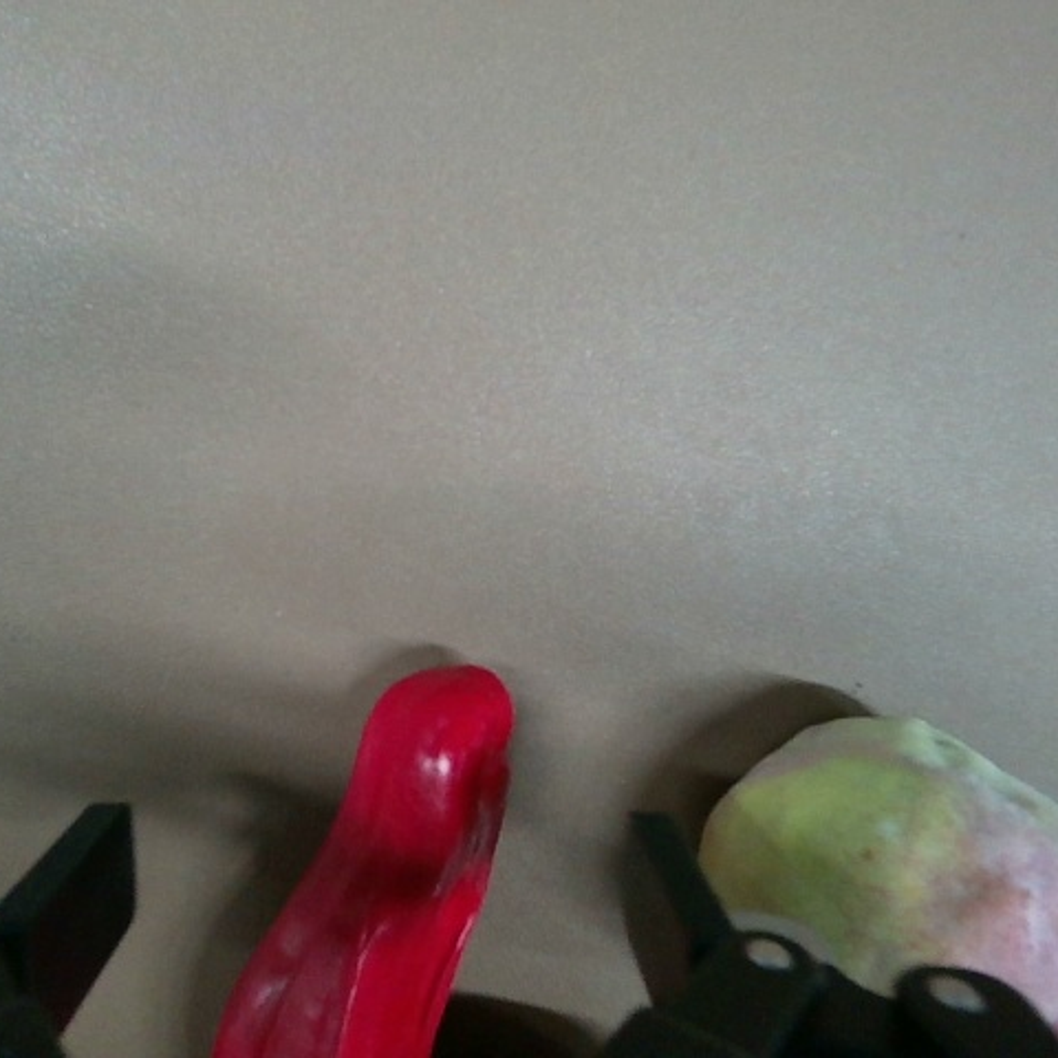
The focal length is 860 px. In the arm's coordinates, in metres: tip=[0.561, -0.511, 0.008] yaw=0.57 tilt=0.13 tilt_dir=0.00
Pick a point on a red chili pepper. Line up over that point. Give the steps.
Red chili pepper: at (384, 882)
Spot straight below the gripper: (380, 861)
Gap right in the image ≈ 0.000 m
Gap up in the image ≈ 0.006 m, ignoring height (the point only appears below the landing spot because of the viewpoint)
Image right, in the arm's axes = (cos(yaw), sin(yaw)) = (cos(0.57), sin(0.57)) = (0.842, 0.540)
Image up, in the arm's axes = (-sin(yaw), cos(yaw)) = (-0.540, 0.842)
Move = gap right * image right + gap up * image up = 0.000 * (0.842, 0.540) + 0.006 * (-0.540, 0.842) = (-0.003, 0.005) m
New position = tip + move = (0.561, -0.511) + (-0.003, 0.005) = (0.558, -0.506) m
Distance to move = sqrt((-0.003)^2 + 0.005^2) = 0.006 m
Already lined up (within 0.02 m)? 0.006 < 0.02, so yes
